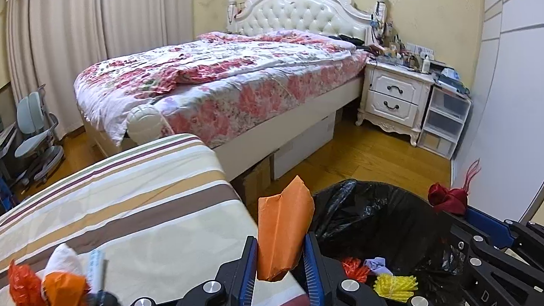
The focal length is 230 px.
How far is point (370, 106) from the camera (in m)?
1.65
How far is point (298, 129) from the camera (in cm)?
114.7
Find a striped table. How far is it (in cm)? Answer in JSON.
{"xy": [145, 211], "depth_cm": 22.0}
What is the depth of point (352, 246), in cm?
37.1
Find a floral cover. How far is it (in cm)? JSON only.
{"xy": [220, 83], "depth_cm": 67.1}
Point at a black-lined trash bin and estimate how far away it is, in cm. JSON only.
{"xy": [386, 219], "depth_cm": 36.4}
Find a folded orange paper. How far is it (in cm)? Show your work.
Position in the image: (283, 226)
Endpoints: (258, 227), (307, 229)
Span in the image = sqrt((307 - 258)**2 + (229 - 227)**2) = 49 px
Actual span ~ 2.7 cm
Depth = focal length * actual span / span in the image = 230 * 2.7 / 49 = 12.7 cm
